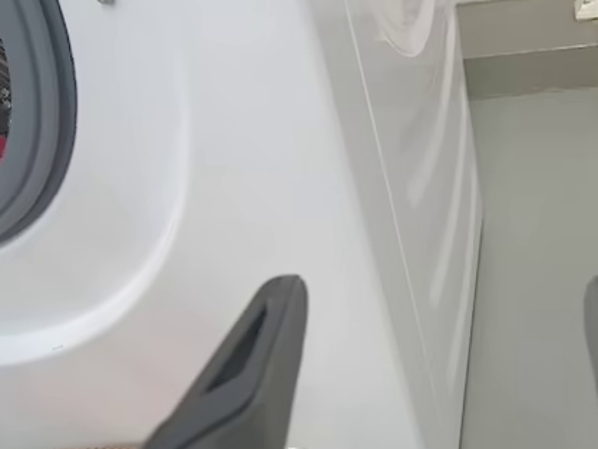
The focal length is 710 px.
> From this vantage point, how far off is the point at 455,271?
629 millimetres
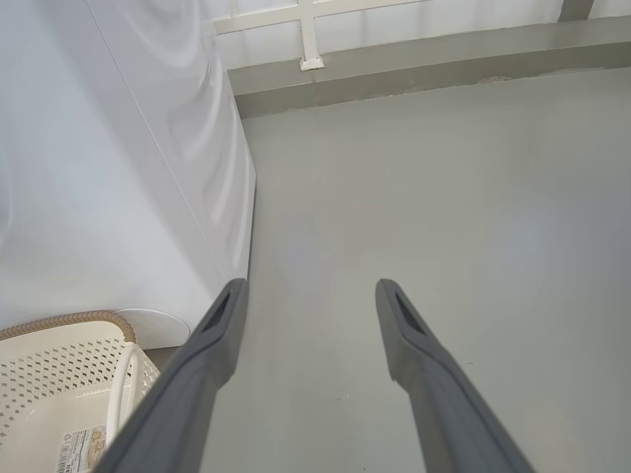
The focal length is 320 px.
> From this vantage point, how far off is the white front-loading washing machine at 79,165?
245 millimetres
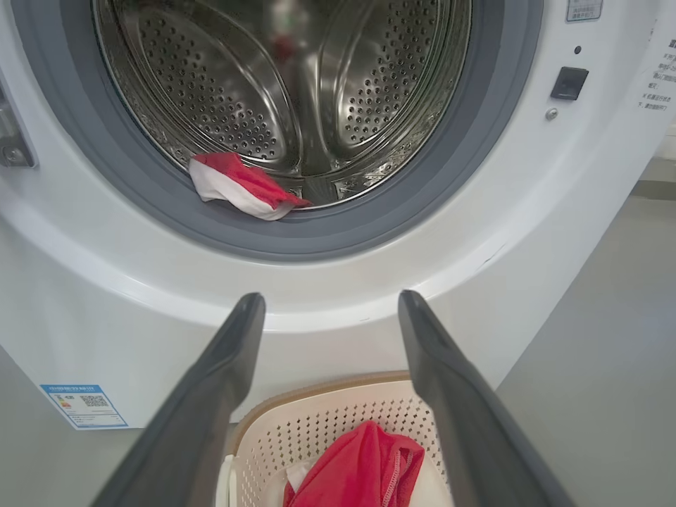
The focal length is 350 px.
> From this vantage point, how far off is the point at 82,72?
225 millimetres
